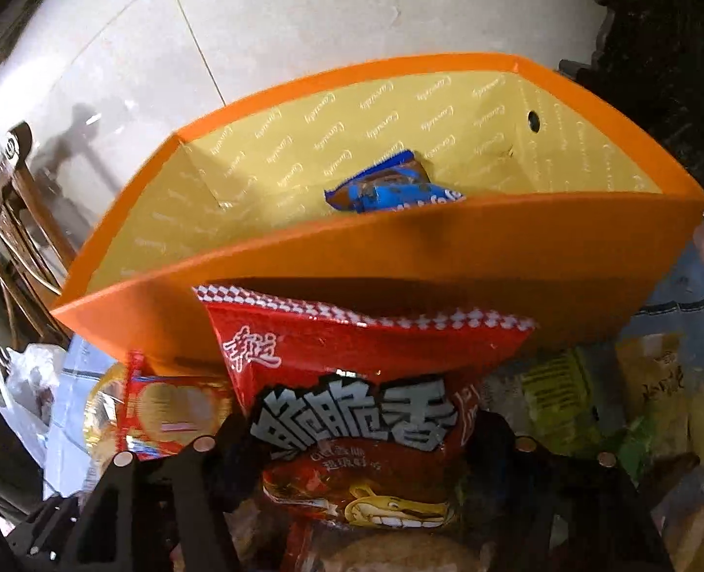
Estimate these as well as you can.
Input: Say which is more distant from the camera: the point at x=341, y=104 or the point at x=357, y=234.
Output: The point at x=341, y=104 is the farther one.
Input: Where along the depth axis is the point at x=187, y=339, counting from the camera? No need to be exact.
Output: About 12 cm.
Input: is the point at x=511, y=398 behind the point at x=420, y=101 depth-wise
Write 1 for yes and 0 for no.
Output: 0
